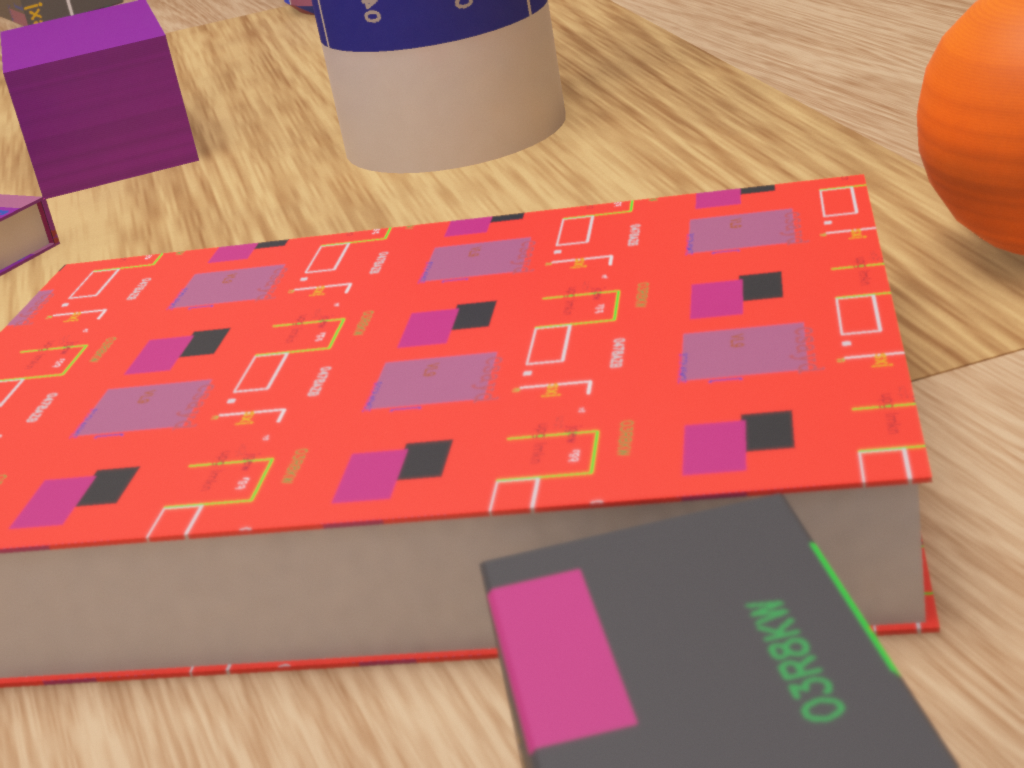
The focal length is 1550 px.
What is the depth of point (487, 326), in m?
0.309
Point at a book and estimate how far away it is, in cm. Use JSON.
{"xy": [439, 426], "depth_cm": 27.4}
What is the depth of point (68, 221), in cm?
51.1
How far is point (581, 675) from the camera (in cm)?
19.2
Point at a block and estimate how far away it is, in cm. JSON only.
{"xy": [96, 98], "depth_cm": 53.0}
